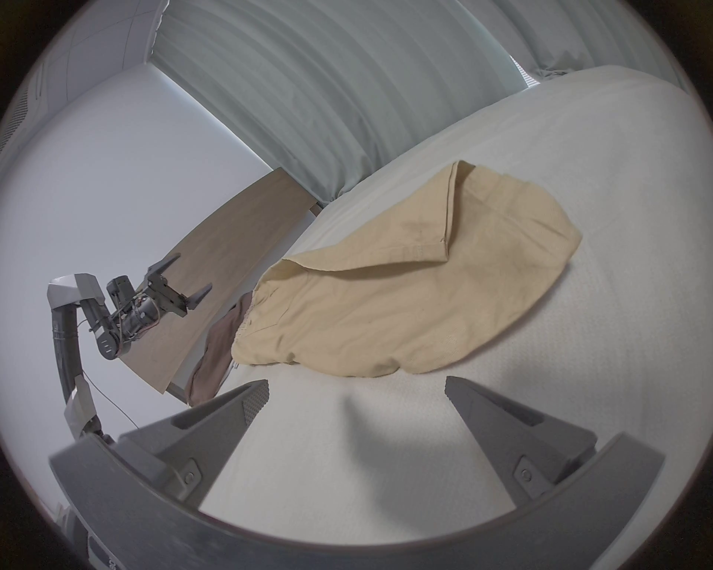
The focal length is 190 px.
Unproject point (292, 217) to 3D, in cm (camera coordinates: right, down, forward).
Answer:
(-41.9, -45.1, 120.3)

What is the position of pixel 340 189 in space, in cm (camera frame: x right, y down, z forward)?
(-10.2, -66.2, 123.4)

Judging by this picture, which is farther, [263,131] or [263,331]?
[263,131]

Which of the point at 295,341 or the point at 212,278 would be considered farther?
the point at 212,278

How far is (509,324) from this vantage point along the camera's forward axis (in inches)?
3.12

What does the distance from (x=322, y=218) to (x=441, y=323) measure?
3.329ft

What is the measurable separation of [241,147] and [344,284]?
1.59 metres

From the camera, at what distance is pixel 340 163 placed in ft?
3.57

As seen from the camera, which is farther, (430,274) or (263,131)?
(263,131)

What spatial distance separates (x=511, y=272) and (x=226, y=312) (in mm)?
1073

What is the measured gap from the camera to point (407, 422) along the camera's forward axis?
87 mm

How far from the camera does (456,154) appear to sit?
313mm

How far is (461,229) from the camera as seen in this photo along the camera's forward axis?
0.14m

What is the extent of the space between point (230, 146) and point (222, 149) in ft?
0.25

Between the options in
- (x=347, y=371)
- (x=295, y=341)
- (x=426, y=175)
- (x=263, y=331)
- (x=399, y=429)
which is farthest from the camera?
(x=426, y=175)

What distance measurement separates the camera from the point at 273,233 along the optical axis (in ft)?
3.62

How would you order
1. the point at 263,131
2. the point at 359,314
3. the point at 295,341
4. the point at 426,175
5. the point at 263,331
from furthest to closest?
the point at 263,131 → the point at 426,175 → the point at 263,331 → the point at 295,341 → the point at 359,314

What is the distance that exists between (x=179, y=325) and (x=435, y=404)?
105.5 cm

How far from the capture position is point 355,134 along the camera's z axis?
913 millimetres

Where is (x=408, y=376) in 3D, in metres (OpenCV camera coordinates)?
(0.032, 0.054, 0.107)

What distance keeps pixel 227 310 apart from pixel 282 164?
3.417 ft

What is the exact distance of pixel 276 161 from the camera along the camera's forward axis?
1168mm

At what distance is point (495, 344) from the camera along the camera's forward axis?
0.08 meters
